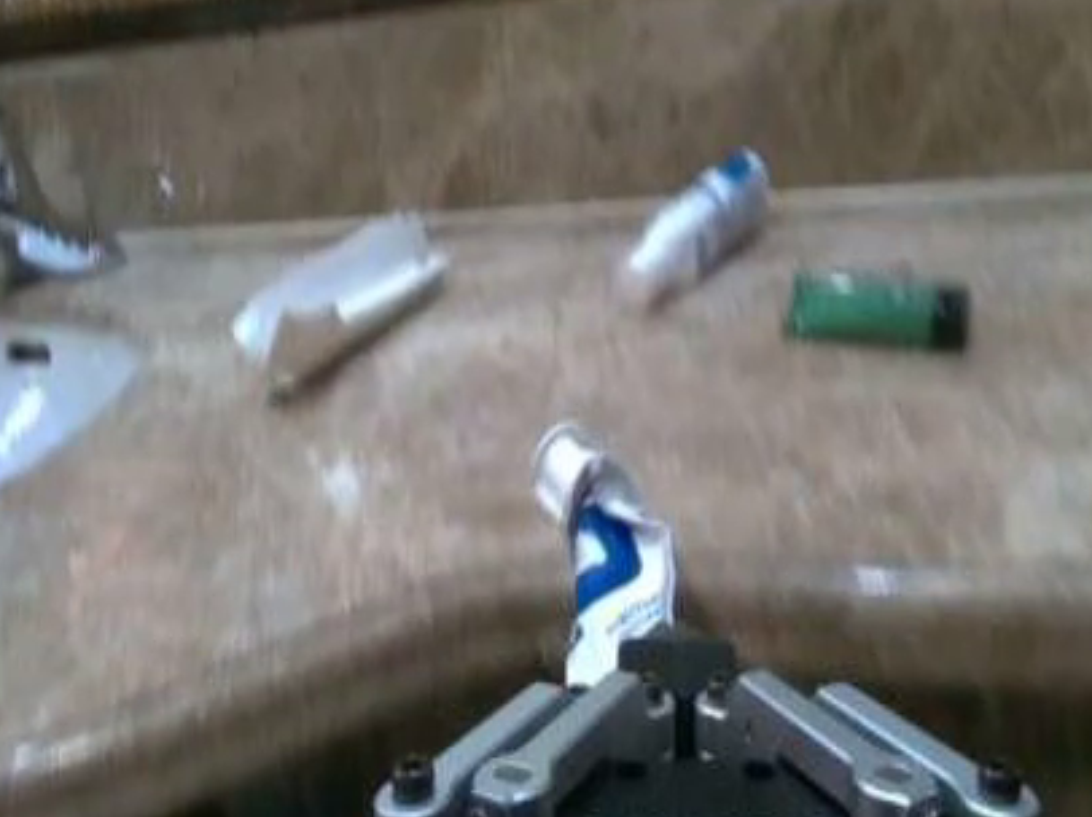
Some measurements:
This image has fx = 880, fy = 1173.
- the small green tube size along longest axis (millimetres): 94
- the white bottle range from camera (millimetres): 576
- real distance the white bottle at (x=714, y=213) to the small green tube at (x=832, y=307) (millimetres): 117
